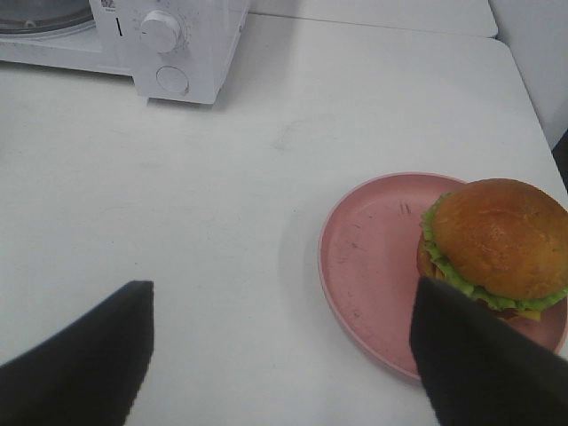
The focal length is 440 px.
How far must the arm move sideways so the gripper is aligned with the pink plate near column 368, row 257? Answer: Right: 8.4 centimetres.
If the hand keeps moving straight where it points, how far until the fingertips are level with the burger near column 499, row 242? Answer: 18.1 centimetres.
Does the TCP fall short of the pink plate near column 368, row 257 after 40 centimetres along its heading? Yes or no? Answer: No.
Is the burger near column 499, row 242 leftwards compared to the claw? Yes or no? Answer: No.
